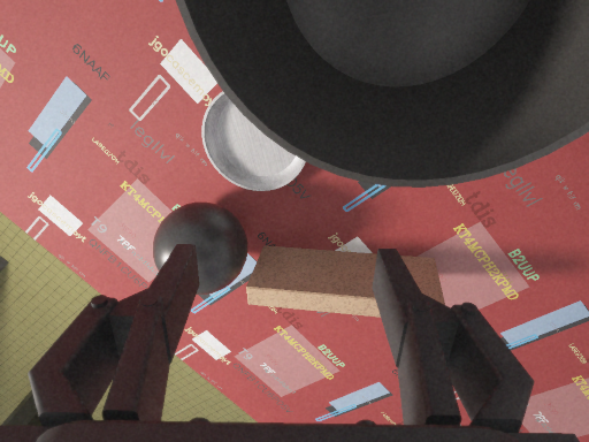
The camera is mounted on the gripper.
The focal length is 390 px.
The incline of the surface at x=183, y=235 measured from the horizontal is 48 degrees.
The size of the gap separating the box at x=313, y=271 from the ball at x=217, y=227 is 6 millimetres.
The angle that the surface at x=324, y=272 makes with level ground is 90 degrees.
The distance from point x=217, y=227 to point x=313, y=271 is 64 millimetres.
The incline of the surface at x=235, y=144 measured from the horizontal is 0 degrees.
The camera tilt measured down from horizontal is 59 degrees.
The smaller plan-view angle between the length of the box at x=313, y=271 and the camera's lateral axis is 2 degrees.
